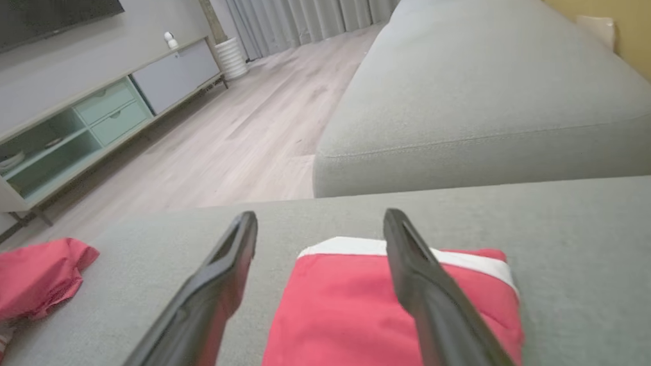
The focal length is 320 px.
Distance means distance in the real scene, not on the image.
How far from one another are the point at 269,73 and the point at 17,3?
1.850 m

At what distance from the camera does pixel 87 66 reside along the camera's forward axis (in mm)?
2240

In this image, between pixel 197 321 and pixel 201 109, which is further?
pixel 201 109

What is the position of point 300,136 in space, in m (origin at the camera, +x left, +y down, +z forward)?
(0.127, -0.235, 1.598)

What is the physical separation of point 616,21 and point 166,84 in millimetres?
2618

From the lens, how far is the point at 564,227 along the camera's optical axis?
262 mm

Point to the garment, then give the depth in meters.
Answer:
[355, 324], 0.185 meters

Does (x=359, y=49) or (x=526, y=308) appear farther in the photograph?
(x=359, y=49)

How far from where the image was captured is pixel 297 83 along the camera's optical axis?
245.3 cm

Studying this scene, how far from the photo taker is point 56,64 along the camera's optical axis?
204.3 centimetres

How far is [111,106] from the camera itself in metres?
2.063

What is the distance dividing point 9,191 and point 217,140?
1101 mm

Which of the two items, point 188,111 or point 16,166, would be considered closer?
point 16,166

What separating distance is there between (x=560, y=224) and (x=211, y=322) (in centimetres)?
29.9

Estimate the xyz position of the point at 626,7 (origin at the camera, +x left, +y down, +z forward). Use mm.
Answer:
(-568, -333, 593)

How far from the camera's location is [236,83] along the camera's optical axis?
3236 millimetres

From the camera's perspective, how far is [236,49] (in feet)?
11.011

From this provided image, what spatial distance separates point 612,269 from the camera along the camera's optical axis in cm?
21.6
